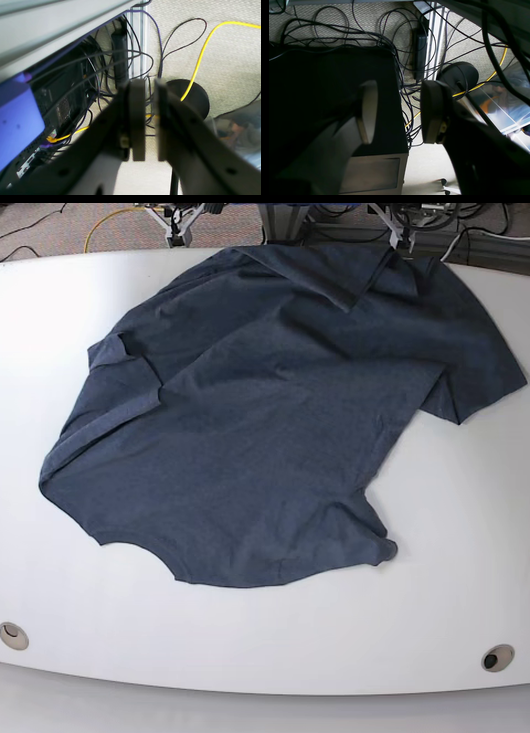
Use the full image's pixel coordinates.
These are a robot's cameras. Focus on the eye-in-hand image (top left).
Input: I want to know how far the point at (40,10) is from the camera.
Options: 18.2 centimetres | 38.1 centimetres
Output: 18.2 centimetres
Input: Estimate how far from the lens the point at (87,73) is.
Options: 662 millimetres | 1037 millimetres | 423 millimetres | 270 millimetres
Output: 662 millimetres
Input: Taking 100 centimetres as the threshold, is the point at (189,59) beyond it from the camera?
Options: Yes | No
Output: No
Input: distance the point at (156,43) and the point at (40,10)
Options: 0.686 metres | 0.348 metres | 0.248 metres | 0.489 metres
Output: 0.489 metres
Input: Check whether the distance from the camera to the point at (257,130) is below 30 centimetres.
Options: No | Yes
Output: No
